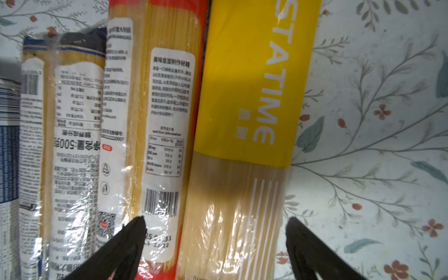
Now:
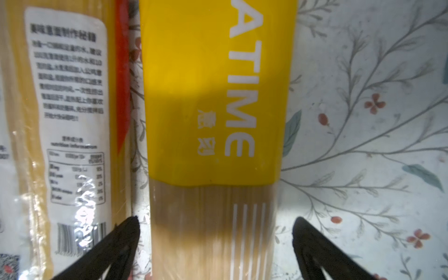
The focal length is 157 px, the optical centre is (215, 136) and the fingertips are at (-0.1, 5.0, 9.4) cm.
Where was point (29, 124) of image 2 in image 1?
[140, 118]
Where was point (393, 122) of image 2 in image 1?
[399, 126]
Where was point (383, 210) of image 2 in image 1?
[397, 199]
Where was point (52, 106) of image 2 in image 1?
[157, 106]
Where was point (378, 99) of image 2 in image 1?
[385, 109]
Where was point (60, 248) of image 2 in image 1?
[145, 209]
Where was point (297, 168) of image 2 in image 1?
[322, 161]
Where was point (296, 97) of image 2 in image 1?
[320, 106]
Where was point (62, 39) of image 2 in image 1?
[171, 65]
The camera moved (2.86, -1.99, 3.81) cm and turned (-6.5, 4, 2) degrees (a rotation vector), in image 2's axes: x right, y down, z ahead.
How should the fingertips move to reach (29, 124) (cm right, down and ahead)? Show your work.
Same point in image 1: (140, 118)
Lens distortion: small
Corrected for the turn = (140, 118) rotated by (6.5, -4, -2) degrees = (123, 102)
Parallax in x = 123 - 29 = 94 px
Pixels from centre = 123 - 215 = -92 px
Depth = (focal length * move right - pixels from centre * move ahead) / parallax = (157 * 2.86 - (-92) * 3.81) / 94 = (449.02 - (-350.52)) / 94 = 799.54 / 94 = 8.5 cm
Right of the camera = (x - centre x) * depth / focal length = (29 - 215) * 8.5 / 157 = -10.1 cm
Down from the camera = (y - centre y) * depth / focal length = (124 - 136) * 8.5 / 157 = -0.6 cm
From the fingertips = (right, down, depth) - fingertips = (-10.1, -0.6, 8.5) - (-0.1, 5.0, 9.4) = (-10.0, -5.6, -0.9) cm
If I closed now, would that point be between the fingertips? no
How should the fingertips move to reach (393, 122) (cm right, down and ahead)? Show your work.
Same point in image 1: (399, 126)
Lens distortion: small
Corrected for the turn = (399, 126) rotated by (6.5, -4, -2) degrees = (377, 103)
Parallax in y = 103 - 122 = -19 px
Pixels from centre = 103 - 136 = -33 px
Depth = (focal length * move down - pixels from centre * move ahead) / parallax = (157 * (-1.99) - (-33) * 3.81) / (-19) = (-312.43 - (-125.73)) / (-19) = -186.7 / (-19) = 9.8 cm
Right of the camera = (x - centre x) * depth / focal length = (393 - 215) * 9.8 / 157 = 11.1 cm
Down from the camera = (y - centre y) * depth / focal length = (122 - 136) * 9.8 / 157 = -0.9 cm
From the fingertips = (right, down, depth) - fingertips = (11.1, -0.9, 9.8) - (-0.1, 5.0, 9.4) = (11.2, -5.9, 0.4) cm
If I closed now, would that point be between the fingertips? no
